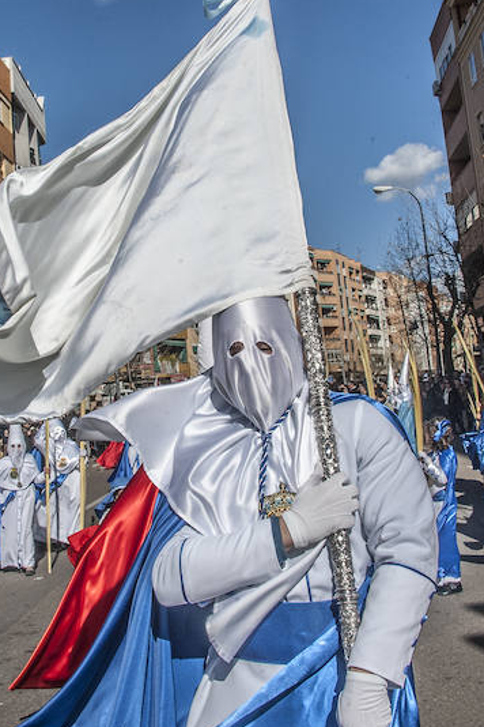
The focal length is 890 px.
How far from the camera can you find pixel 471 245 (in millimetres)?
42451

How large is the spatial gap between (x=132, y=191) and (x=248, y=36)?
586 mm

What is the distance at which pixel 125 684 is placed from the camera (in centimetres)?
287

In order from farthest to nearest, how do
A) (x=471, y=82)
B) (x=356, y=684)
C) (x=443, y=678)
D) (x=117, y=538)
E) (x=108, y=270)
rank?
(x=471, y=82) > (x=443, y=678) > (x=117, y=538) > (x=108, y=270) > (x=356, y=684)

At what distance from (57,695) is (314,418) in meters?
1.46

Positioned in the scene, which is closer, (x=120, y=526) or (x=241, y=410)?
(x=241, y=410)

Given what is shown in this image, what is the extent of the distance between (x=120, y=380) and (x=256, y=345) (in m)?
40.6

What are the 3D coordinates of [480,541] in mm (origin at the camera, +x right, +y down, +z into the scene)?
(2819, 2086, 10994)

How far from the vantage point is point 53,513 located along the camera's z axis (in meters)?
12.5

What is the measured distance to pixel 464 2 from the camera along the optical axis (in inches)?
1586

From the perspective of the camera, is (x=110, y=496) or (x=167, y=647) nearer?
(x=167, y=647)

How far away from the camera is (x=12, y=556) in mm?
11207

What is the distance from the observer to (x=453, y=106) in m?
46.4

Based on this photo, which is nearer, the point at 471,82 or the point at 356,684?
the point at 356,684

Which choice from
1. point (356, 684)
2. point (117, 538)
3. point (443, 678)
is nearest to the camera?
point (356, 684)

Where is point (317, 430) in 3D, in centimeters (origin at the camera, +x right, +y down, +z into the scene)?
(19, 17, 232)

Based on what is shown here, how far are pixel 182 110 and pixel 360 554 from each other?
137cm

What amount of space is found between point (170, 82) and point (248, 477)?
47.7 inches

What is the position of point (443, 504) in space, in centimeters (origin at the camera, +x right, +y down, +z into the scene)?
(179, 124, 821)

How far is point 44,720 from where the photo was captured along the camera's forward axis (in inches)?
121

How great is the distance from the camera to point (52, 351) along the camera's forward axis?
2564mm

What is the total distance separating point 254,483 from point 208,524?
0.17m

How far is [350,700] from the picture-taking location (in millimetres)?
2209
